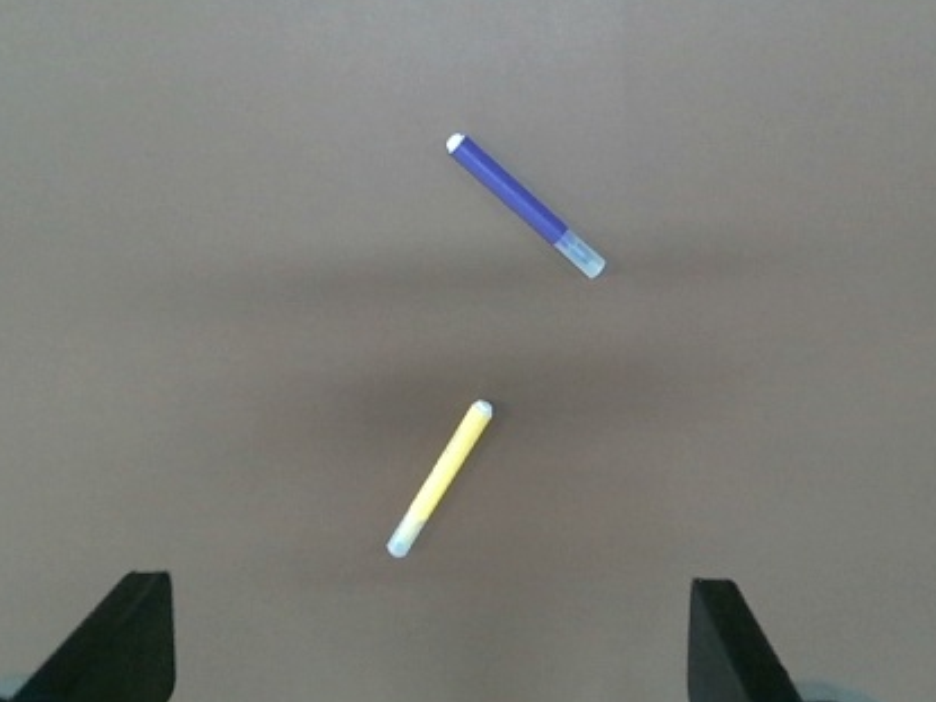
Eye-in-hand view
fingertips to the purple pen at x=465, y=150, forward component along the approach axis only (centimetres)? Write numbers in words. Answer: Forty-one centimetres
